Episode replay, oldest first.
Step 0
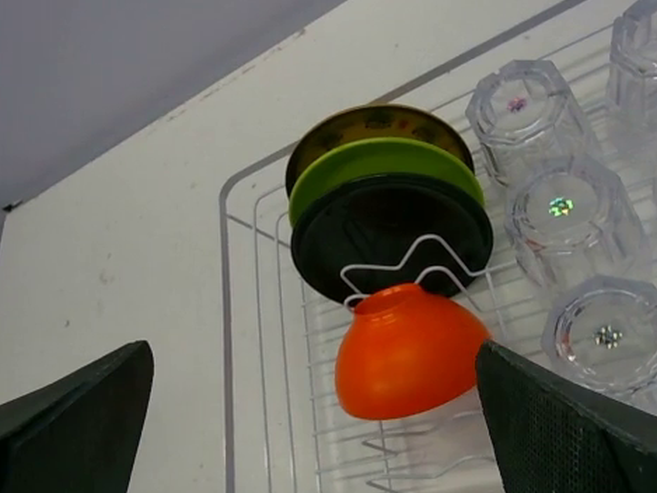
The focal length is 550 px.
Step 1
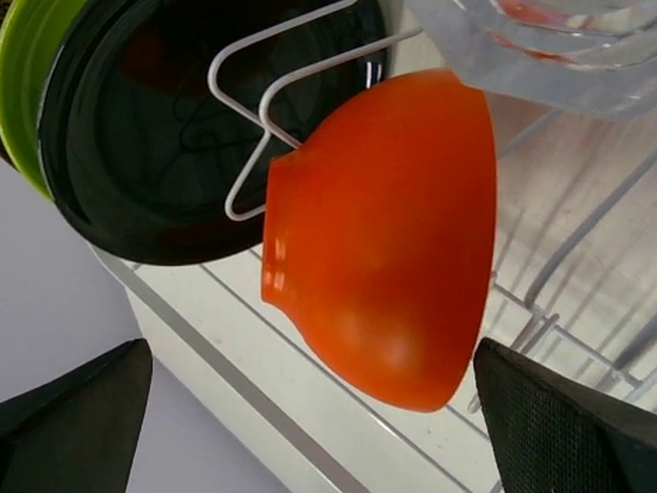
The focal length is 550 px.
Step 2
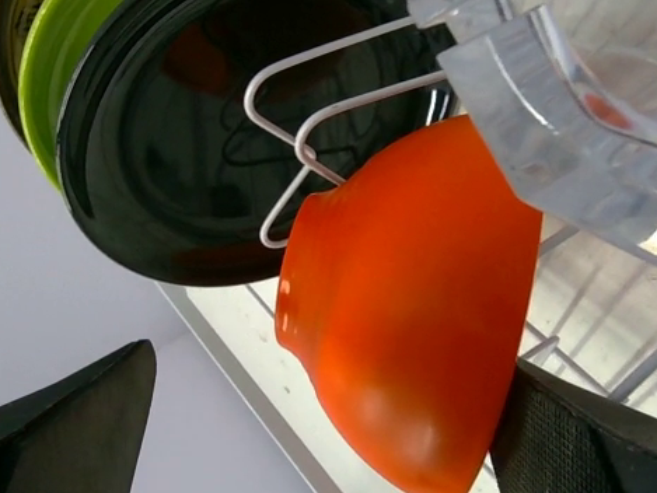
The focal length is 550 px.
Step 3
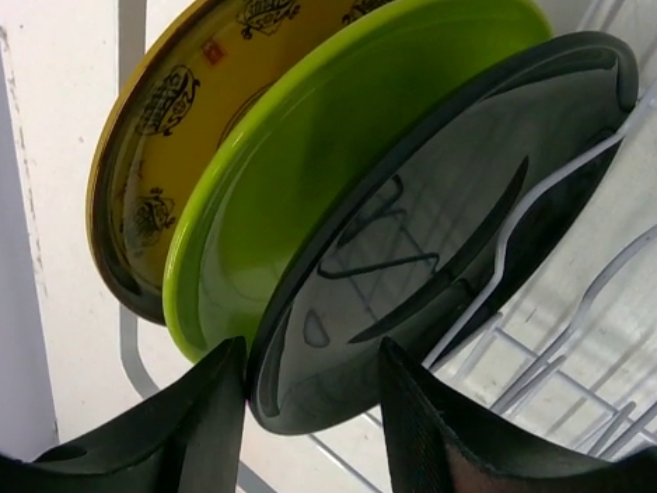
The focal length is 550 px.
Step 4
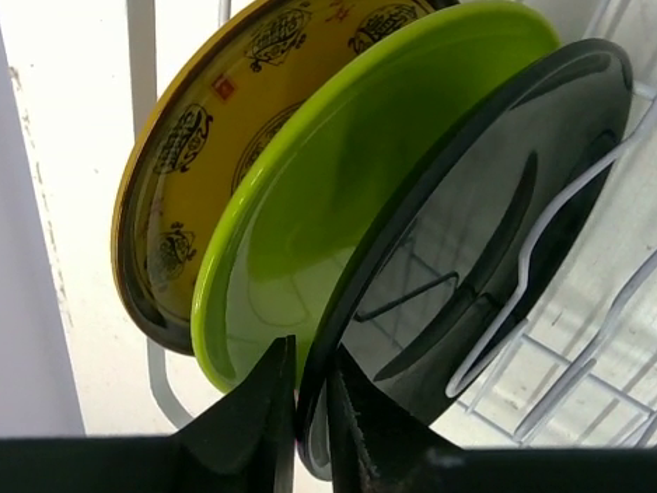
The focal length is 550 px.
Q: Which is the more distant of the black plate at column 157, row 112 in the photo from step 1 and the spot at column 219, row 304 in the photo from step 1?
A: The spot at column 219, row 304 in the photo from step 1
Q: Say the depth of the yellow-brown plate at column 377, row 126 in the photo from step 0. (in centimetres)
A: 39.9 cm
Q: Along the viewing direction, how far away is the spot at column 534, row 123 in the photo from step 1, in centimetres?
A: 21.5 cm
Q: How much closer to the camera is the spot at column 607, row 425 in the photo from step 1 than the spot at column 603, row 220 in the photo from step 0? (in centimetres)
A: 22.4 cm
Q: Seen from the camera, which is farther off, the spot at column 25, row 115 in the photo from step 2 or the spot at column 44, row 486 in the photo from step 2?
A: The spot at column 25, row 115 in the photo from step 2
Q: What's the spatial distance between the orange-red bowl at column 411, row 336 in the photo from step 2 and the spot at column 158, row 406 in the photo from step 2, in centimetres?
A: 93.9 cm
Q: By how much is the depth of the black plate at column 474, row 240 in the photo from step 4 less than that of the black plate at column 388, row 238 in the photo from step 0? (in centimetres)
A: 23.6 cm
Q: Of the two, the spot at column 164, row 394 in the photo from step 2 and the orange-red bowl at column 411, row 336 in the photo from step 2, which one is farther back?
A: The spot at column 164, row 394 in the photo from step 2
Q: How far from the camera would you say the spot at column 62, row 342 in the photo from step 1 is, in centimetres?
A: 85.2 cm
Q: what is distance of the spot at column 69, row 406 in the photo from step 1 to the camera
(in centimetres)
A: 9.8 cm
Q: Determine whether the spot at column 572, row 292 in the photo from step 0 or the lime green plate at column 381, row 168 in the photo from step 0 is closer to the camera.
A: The spot at column 572, row 292 in the photo from step 0
